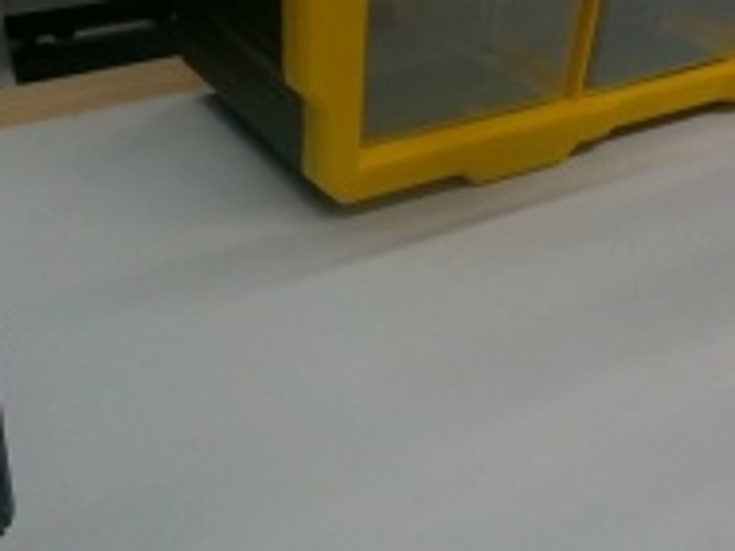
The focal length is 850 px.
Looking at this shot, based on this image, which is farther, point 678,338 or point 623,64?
point 623,64

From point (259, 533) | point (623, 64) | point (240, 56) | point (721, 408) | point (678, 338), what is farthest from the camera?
point (623, 64)

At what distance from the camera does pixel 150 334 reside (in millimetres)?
287

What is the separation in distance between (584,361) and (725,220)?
0.402 feet

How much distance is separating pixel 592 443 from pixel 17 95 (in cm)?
37.3

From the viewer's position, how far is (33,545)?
0.215m

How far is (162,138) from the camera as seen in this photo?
1.331ft

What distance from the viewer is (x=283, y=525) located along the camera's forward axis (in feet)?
0.737

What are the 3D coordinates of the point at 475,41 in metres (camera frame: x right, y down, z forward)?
(0.043, -0.094, 0.351)

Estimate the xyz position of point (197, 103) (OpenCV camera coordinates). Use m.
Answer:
(-0.087, -0.087, 0.439)

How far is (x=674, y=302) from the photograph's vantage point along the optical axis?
31.6 cm

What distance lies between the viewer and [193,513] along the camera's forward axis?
0.742ft

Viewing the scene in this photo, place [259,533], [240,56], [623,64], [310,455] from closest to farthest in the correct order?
1. [259,533]
2. [310,455]
3. [240,56]
4. [623,64]

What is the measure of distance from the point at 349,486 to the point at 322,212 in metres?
0.148

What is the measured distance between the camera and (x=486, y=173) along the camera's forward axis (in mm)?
378

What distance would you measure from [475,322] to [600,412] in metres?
0.056

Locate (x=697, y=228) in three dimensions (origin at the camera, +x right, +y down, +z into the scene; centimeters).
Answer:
(13.8, -1.9, 36.0)

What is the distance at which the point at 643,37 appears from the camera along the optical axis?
405mm

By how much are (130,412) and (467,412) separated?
10.4 centimetres

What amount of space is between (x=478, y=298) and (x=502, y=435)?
6.9 cm

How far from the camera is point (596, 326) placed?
0.302 m

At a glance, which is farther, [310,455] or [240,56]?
[240,56]
